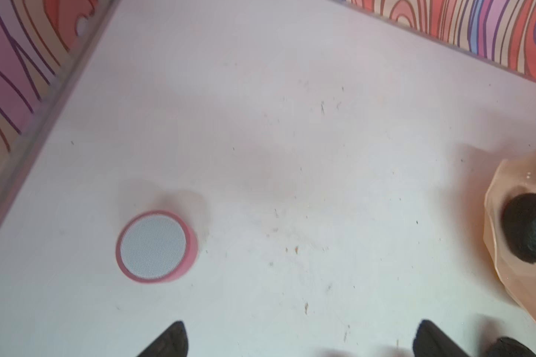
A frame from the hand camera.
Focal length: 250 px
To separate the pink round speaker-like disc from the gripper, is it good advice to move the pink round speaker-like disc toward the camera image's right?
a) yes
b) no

b

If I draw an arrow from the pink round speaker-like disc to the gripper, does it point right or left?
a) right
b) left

a

